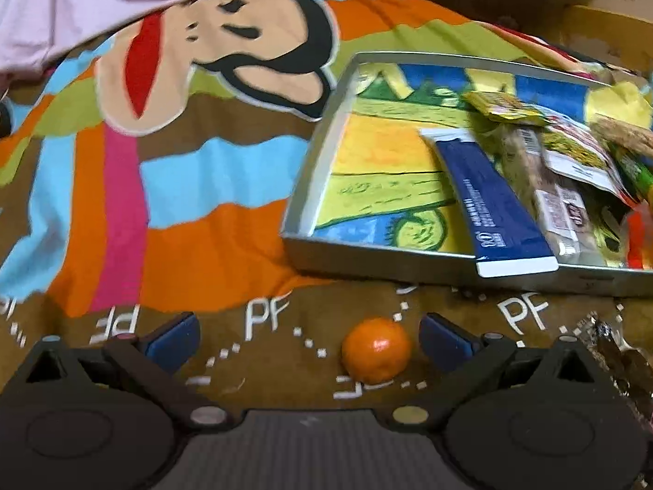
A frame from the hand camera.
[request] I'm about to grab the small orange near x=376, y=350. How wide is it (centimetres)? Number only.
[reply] 3.4
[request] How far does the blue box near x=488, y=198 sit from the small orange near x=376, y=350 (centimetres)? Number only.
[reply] 11.4
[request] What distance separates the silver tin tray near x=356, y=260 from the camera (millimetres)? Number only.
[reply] 193
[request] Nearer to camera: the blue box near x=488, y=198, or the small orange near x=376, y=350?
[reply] small orange
